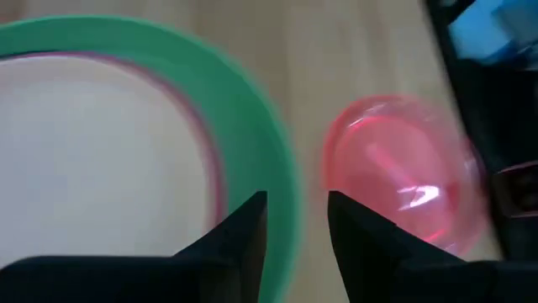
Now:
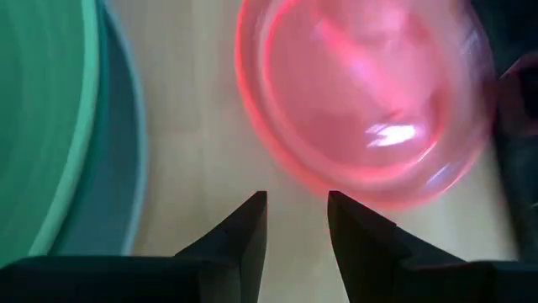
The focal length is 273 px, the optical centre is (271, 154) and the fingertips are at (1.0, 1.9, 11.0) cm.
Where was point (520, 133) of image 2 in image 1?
[513, 215]
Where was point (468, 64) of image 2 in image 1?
[471, 175]
